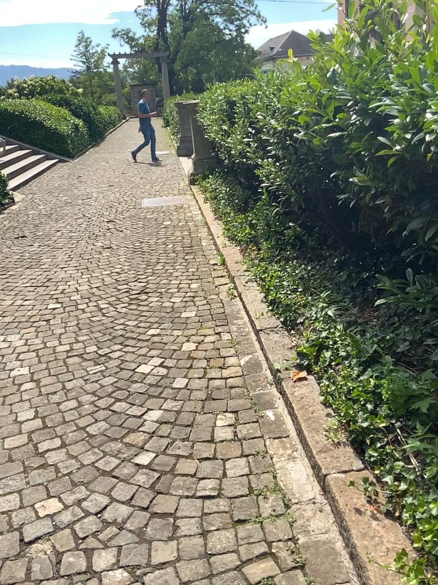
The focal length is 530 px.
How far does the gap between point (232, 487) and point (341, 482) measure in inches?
16.2

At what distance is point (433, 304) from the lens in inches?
80.6

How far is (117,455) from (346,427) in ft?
3.13

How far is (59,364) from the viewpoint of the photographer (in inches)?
121

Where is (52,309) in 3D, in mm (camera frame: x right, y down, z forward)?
(-1214, 121, 3905)

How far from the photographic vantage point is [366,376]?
225cm

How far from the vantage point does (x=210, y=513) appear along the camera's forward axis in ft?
6.29

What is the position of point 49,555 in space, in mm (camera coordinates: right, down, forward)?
(-558, 866, 1785)

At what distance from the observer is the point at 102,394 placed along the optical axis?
9.01ft

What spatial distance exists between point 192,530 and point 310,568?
0.42 m

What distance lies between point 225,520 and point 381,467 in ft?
1.86

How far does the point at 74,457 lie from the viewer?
2272 millimetres

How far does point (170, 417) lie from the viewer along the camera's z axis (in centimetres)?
251

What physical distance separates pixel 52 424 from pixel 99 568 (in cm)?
93

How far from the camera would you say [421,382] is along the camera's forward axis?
2.08m

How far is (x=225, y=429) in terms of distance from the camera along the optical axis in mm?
2375

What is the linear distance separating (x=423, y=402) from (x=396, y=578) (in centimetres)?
70

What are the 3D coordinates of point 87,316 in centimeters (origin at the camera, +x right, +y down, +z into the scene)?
(-92, 17, 374)
